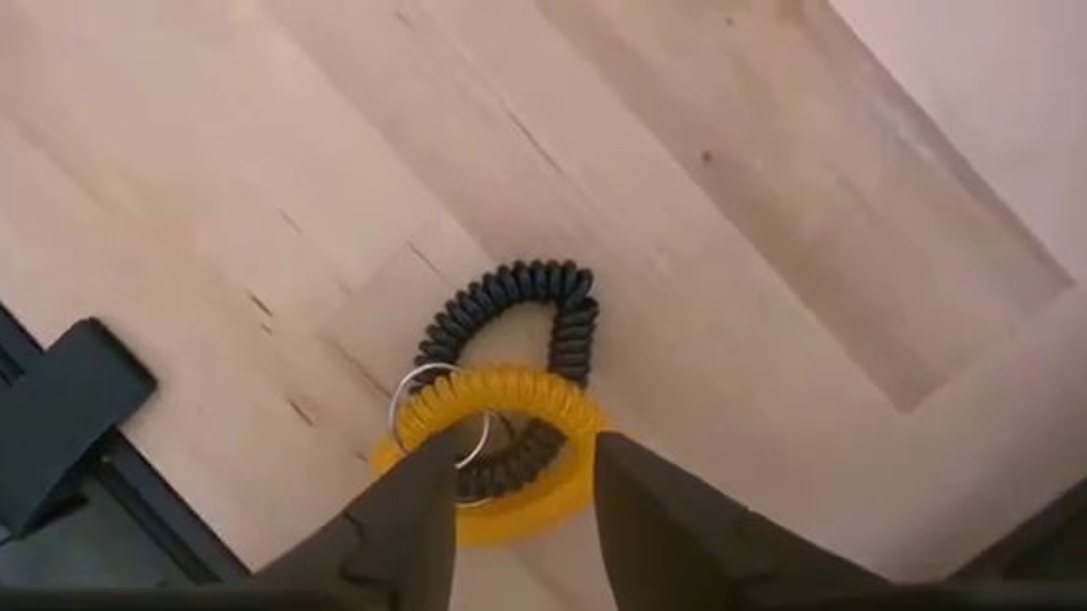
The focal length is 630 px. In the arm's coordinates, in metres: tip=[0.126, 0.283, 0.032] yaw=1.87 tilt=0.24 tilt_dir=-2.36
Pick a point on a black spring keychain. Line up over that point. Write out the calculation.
Black spring keychain: at (542, 281)
Spot straight below the gripper: (533, 418)
Gap right in the picture ≈ 0.001 m
Gap up in the picture ≈ 0.030 m
Picture right, in the arm's axes = (cos(yaw), sin(yaw)) = (cos(1.87), sin(1.87)) = (-0.295, 0.956)
Picture up, in the arm's axes = (-sin(yaw), cos(yaw)) = (-0.956, -0.295)
Move = gap right × picture right + gap up × picture up = 0.001 × (-0.295, 0.956) + 0.030 × (-0.956, -0.295) = (-0.029, -0.008) m
New position = tip + move = (0.126, 0.283) + (-0.029, -0.008) = (0.097, 0.275) m
Length of the move = √((-0.029)² + (-0.008)²) = 0.030 m
Already lined up (within 0.02 m)? 0.030 ≥ 0.02, so no
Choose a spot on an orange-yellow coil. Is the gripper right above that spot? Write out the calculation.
Orange-yellow coil: at (511, 389)
Spot straight below the gripper: (533, 418)
Gap right in the picture ≈ -0.005 m
Gap up in the picture ≈ 0.007 m
Picture right, in the arm's axes = (cos(yaw), sin(yaw)) = (cos(1.87), sin(1.87)) = (-0.295, 0.956)
Picture up, in the arm's axes = (-sin(yaw), cos(yaw)) = (-0.956, -0.295)
Move = gap right × picture right + gap up × picture up = -0.005 × (-0.295, 0.956) + 0.007 × (-0.956, -0.295) = (-0.005, -0.007) m
New position = tip + move = (0.126, 0.283) + (-0.005, -0.007) = (0.121, 0.276) m
Length of the move = √((-0.005)² + (-0.007)²) = 0.009 m
Lined up (within 0.02 m)? 0.009 < 0.02, so yes
